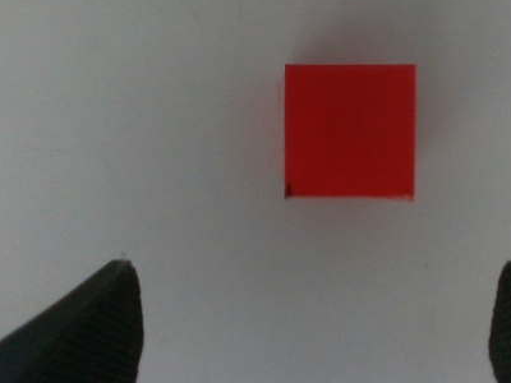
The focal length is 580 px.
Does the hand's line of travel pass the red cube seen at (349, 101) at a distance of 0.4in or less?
nope
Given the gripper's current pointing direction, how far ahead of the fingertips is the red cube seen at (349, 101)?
roughly 4.1in
